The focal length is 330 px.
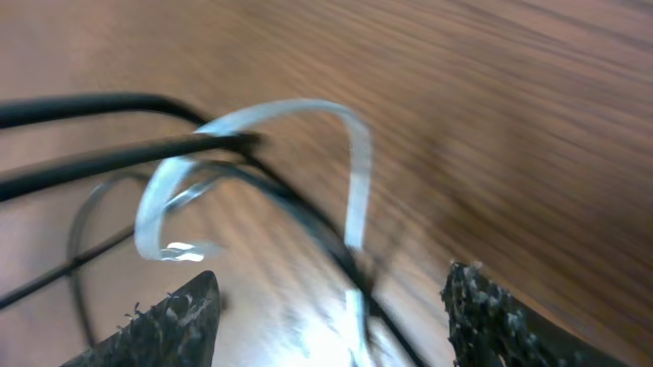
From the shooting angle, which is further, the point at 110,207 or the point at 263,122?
the point at 110,207

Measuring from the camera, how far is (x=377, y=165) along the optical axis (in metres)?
0.174

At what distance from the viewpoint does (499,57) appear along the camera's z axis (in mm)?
157

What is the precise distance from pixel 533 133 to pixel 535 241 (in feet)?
0.153

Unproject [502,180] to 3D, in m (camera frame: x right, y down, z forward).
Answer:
(0.078, 0.000, 0.144)

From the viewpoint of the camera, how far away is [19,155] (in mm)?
398

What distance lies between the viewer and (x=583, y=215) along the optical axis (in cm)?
12.8

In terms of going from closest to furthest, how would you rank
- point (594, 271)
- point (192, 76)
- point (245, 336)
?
1. point (594, 271)
2. point (245, 336)
3. point (192, 76)

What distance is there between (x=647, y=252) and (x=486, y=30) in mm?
116

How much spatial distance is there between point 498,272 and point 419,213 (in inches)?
1.61

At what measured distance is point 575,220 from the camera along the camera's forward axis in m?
0.128

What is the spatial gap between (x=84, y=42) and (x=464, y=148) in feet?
1.460

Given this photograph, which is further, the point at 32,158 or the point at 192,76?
the point at 32,158

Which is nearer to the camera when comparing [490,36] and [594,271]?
[594,271]

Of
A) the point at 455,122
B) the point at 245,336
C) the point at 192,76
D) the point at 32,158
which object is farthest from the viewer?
the point at 32,158

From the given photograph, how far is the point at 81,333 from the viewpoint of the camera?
0.854 feet

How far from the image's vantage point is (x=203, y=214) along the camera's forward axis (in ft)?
0.741

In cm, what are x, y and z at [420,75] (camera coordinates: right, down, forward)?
(5.1, -5.6, 17.4)

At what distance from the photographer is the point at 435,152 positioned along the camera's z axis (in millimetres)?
161

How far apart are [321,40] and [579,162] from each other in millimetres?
156

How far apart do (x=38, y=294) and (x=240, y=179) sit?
25.2 cm

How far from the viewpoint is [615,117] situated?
130 millimetres

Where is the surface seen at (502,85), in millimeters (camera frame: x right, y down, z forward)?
(83, -45, 153)
